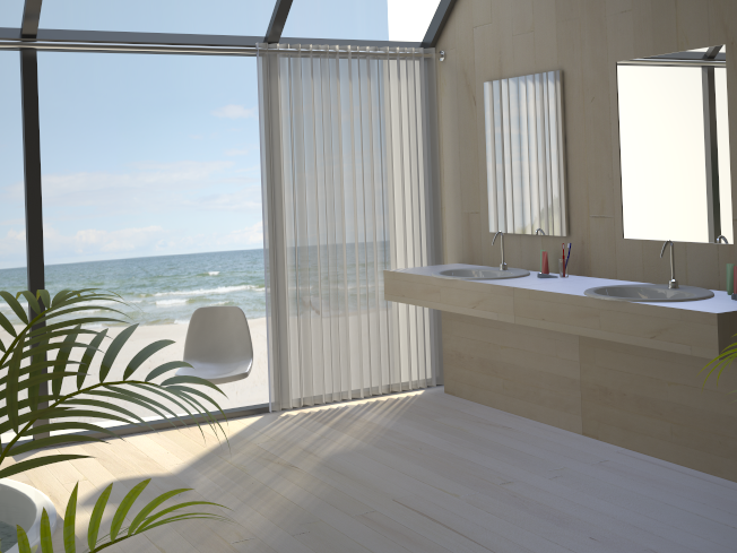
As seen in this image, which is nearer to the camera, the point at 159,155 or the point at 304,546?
the point at 304,546

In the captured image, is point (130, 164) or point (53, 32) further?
point (130, 164)

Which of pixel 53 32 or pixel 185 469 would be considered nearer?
pixel 185 469

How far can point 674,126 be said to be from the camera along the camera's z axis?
4613 mm

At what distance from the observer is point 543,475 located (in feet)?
14.9

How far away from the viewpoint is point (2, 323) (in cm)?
169

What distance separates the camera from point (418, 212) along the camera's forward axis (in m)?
6.09

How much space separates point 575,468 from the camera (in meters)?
4.62

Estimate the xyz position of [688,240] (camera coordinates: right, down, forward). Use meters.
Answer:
(1.45, -0.17, 4.62)

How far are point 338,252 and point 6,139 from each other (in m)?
10.4

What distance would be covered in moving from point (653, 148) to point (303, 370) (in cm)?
234

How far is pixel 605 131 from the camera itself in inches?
197

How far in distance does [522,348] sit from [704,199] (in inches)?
55.2

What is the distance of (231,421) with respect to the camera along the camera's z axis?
565cm

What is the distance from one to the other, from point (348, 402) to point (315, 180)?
1.33 meters

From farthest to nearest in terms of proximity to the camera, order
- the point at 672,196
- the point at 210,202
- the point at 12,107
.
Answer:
the point at 210,202 → the point at 12,107 → the point at 672,196

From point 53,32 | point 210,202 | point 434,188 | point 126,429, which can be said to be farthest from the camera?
point 210,202

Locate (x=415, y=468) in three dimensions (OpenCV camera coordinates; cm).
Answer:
(21, 86, 468)

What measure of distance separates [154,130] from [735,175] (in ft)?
40.1

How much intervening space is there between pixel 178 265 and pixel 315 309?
33.7 feet

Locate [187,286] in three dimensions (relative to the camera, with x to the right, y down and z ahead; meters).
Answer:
(-2.86, 0.16, 15.77)

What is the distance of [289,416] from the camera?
5.72m

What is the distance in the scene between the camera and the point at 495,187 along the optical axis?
5.76 m
